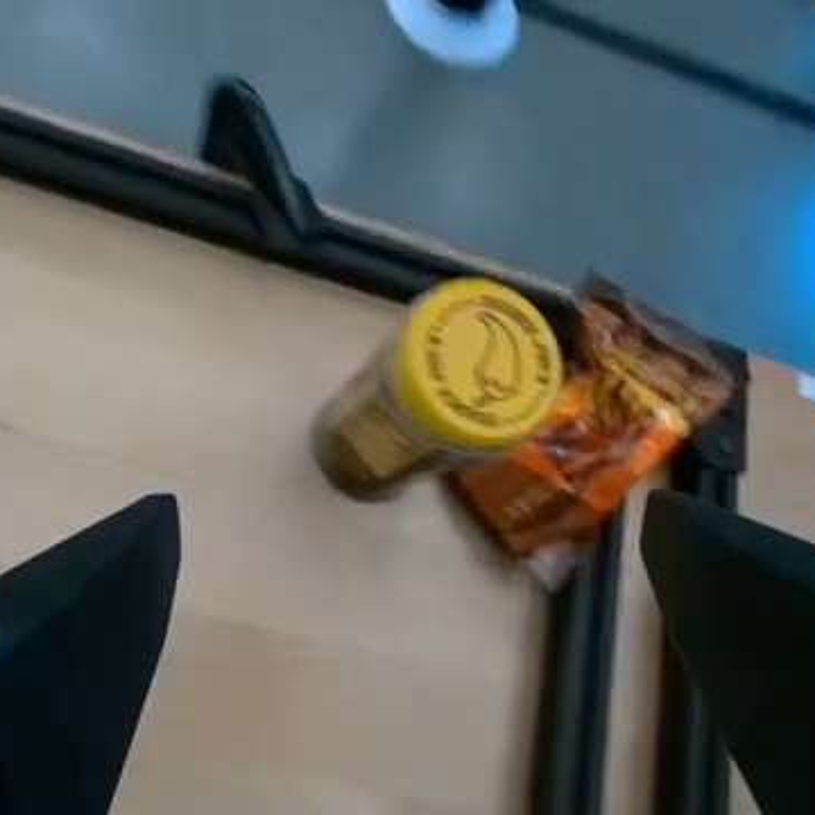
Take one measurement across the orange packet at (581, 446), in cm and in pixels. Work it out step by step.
Actual span ≈ 12.4 cm
Edge pixels: (508, 554), (670, 319)
Span in pixels = √((670 − 508)² + (554 − 319)²) = 285 px
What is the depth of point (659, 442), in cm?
29.4
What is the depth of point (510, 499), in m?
0.294
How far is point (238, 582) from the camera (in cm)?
27.7
